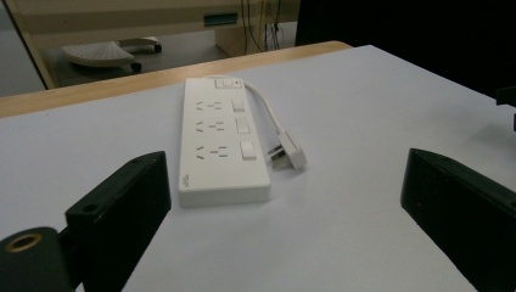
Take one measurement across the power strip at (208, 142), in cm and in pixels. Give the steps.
True size ≈ 8.2 cm
Endpoints: (181, 142), (258, 142)
Size in pixels = 258 − 181 = 77 px
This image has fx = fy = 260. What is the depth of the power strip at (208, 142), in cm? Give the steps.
Depth = focal length × true size / size in pixels = 260 × 8.2 / 77 = 27.7 cm
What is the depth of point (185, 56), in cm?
205.3
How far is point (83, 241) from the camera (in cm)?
6.1
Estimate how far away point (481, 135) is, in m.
0.395
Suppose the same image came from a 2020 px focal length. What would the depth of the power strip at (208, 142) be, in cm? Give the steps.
Depth = focal length × true size / size in pixels = 2020 × 8.2 / 77 = 215.1 cm
